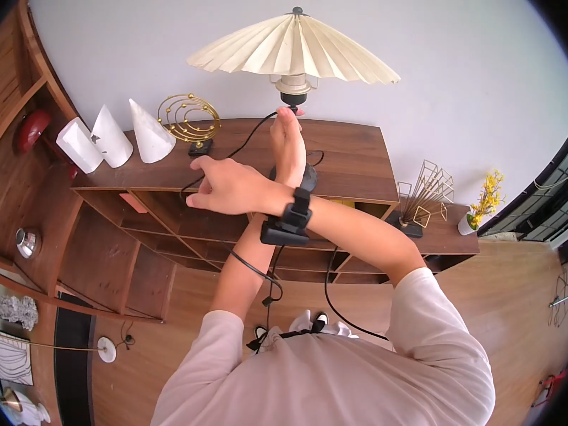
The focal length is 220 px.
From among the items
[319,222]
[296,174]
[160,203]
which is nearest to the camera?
[319,222]

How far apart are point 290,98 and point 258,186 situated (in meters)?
0.169

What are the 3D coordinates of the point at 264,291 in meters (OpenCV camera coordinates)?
(-0.156, 0.635, 1.691)

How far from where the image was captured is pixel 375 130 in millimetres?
627

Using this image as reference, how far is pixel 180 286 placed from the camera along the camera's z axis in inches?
62.31

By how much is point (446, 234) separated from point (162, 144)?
4.203ft

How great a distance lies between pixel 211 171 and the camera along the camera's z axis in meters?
0.301

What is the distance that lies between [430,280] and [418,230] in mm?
769

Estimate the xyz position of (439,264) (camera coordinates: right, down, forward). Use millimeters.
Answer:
(1144, 366, 1271)

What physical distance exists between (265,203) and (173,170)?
17.29 inches

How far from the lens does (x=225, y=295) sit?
34.5cm

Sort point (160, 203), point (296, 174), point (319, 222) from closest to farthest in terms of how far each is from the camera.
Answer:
point (319, 222) < point (296, 174) < point (160, 203)

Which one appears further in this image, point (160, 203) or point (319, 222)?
point (160, 203)

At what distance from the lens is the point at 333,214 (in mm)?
287

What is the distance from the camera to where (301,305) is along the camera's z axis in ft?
5.601

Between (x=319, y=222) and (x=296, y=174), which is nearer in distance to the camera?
(x=319, y=222)

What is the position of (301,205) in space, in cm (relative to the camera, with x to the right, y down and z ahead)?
(2.3, -1.0, 27.8)

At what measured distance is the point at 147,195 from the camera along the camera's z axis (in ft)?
2.491

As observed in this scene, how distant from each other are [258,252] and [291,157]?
0.566ft

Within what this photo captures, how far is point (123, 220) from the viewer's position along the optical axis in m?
1.057

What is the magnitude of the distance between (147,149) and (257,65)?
0.550m

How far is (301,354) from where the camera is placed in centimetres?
31.5
